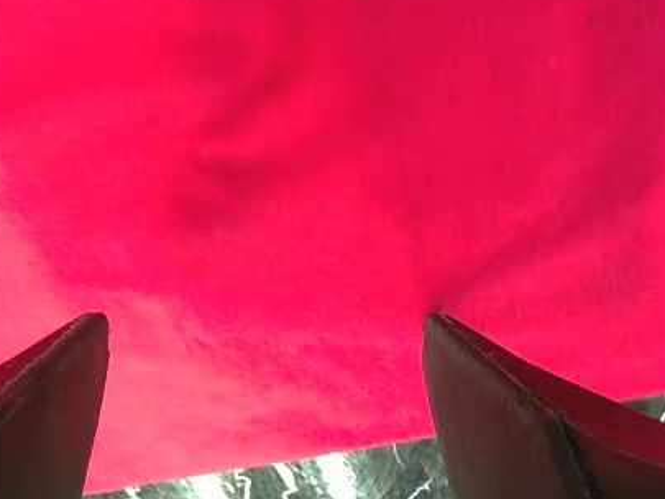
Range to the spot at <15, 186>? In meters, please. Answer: 0.146 meters
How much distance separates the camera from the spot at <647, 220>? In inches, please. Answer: 5.4 inches
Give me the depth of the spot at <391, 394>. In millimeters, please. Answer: 174 millimeters
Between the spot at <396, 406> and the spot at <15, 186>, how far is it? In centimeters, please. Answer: 11.3 centimeters
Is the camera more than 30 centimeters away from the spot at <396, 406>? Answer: no
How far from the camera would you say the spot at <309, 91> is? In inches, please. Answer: 5.1 inches
